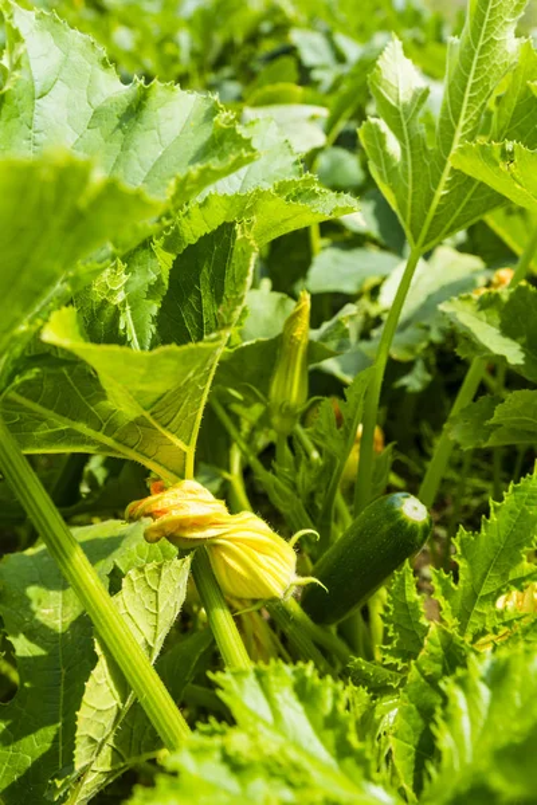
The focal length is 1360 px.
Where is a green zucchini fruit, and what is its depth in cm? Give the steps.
Location: (367, 556)
Opposite edges: (310, 616), (418, 501)
Apparent size = sqrt((418 - 310)^2 + (616 - 501)^2) = 158 px
Physical size: about 11.9 cm
Distance = focal length * physical size / apparent size = 1360 * 11.9 / 158 = 102.4 cm
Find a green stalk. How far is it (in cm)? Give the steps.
Location: (376, 388)
Opposite edges: (355, 514), (416, 246)
Apparent size = sqrt((416 - 355)^2 + (514 - 246)^2) = 275 px
Physical size: about 23.5 cm
Distance = focal length * physical size / apparent size = 1360 * 23.5 / 275 = 116.2 cm
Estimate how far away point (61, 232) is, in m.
0.739
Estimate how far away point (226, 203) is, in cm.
95.6
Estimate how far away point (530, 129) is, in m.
1.117
